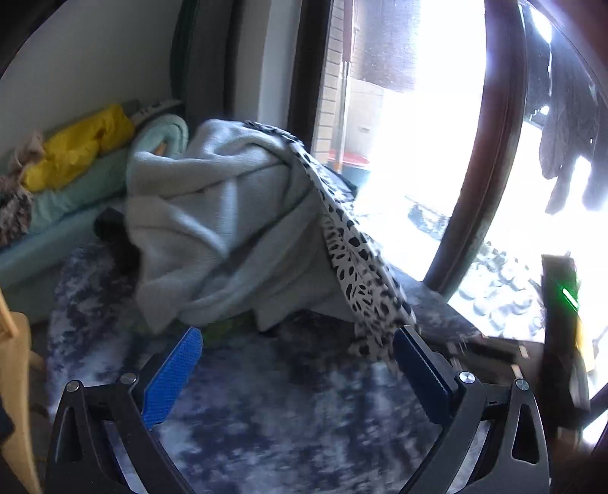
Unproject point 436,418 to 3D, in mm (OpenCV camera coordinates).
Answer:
(40, 47, 66)

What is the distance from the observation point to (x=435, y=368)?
0.241 ft

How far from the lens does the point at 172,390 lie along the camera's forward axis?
7.6 centimetres

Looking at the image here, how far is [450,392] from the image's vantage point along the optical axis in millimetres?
63

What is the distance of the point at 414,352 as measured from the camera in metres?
0.086

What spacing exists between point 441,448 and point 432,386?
0.028 m

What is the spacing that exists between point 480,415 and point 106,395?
104 millimetres

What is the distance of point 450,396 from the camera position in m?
0.062

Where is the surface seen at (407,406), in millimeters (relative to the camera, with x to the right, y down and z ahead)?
(92, 130, 210)

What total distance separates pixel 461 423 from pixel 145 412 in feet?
0.270

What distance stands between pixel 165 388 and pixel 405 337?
86 millimetres

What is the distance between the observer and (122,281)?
13.01 inches

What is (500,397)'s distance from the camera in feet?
0.195

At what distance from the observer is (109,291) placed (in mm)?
312
